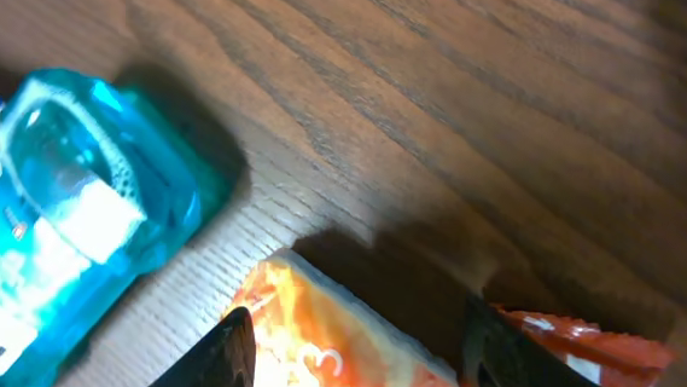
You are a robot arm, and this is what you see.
Operator: Quick one: point [588, 120] or point [227, 185], which is farther out from the camera?
Robot: Point [227, 185].
Operator: How far does point [372, 276] lie from the point of view of this shot in m?
Robot: About 0.137 m.
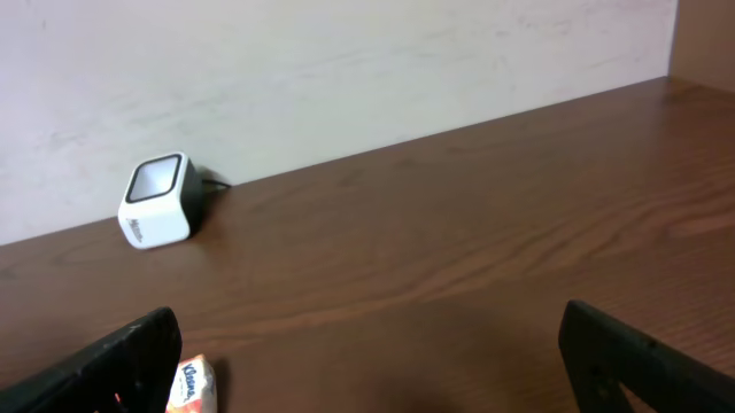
Operator: Quick one: point [129, 122] or point [317, 227], which is farther out from the camera?
Robot: Point [129, 122].
Operator: How far does point [348, 381] lie from the point of view of this shot in m?
Robot: About 0.266 m.
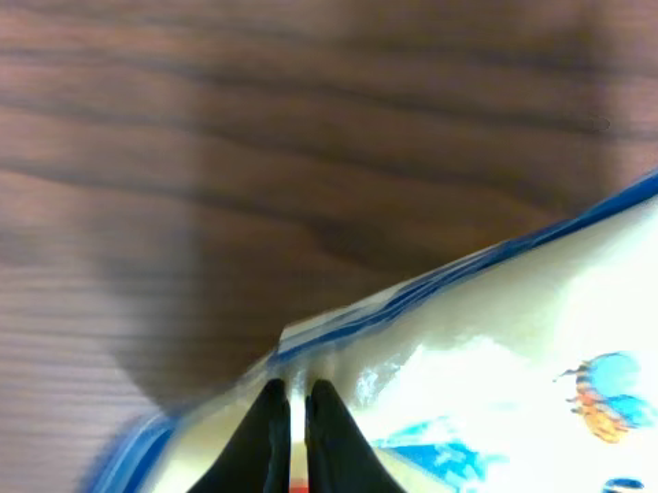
Operator: How far does point [210, 401] lie from the point of view of this shot in m?
Robot: About 0.114 m.
